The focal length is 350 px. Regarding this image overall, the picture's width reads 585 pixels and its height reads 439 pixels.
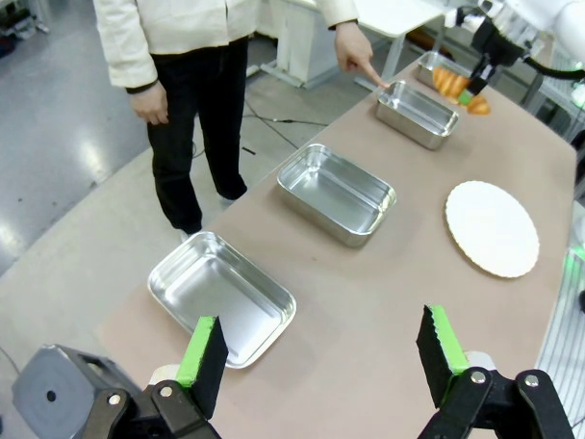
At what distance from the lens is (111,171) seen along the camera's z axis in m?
1.737

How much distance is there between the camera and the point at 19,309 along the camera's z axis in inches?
49.62

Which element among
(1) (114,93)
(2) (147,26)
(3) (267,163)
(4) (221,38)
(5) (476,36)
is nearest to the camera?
(5) (476,36)

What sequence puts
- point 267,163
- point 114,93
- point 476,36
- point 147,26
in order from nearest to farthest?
point 476,36, point 147,26, point 267,163, point 114,93

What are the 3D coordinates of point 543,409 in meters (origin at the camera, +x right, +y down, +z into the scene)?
(0.069, 0.052, 0.068)

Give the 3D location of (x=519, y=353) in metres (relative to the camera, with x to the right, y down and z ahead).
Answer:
(0.388, 0.227, 0.477)

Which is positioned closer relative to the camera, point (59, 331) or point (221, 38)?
point (221, 38)

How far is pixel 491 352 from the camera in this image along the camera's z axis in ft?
1.562

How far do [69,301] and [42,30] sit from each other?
10.882ft

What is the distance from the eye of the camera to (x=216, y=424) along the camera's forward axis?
1.293ft

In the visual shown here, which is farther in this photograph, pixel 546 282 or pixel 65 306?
pixel 65 306

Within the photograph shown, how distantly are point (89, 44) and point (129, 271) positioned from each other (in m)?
2.386

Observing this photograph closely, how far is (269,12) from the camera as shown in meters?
2.209

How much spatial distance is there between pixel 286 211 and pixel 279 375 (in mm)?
272

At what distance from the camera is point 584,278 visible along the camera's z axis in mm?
748

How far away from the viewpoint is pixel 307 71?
2211mm

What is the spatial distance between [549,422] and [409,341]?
0.451 meters

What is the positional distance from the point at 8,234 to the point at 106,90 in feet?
4.014

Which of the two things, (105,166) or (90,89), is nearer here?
(105,166)

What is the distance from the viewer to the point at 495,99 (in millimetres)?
908

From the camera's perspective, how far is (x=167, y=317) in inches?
18.50

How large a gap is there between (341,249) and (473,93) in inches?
14.97

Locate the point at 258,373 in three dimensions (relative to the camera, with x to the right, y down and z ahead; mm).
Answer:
(-47, 207, 439)
